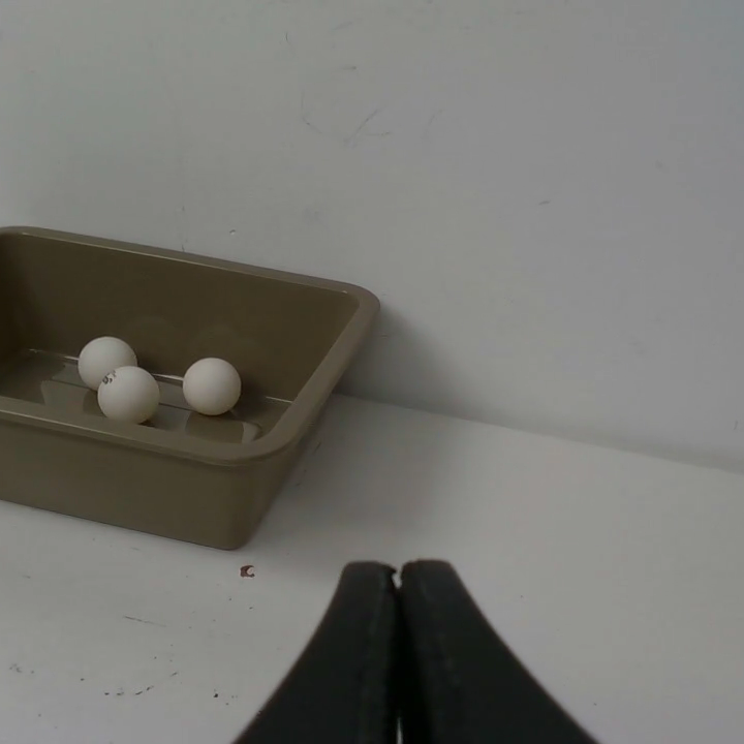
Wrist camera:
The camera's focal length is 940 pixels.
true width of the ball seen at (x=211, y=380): 3.9 cm
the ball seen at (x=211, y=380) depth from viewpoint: 64.6 cm
